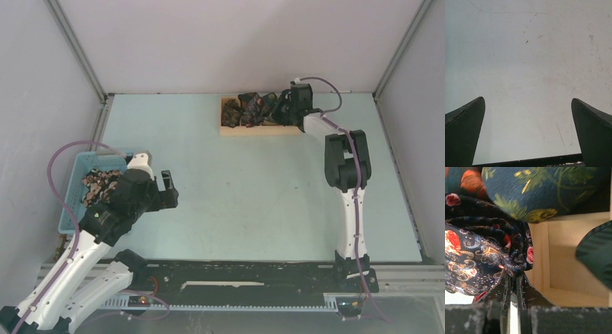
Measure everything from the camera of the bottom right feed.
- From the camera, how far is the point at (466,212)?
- approximately 12.8 cm
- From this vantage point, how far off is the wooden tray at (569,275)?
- approximately 18.6 cm
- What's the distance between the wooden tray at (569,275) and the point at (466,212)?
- approximately 11.8 cm
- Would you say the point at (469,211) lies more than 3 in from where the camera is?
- yep
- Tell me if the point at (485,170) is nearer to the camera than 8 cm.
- nope
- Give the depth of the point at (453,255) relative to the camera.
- approximately 12.5 cm
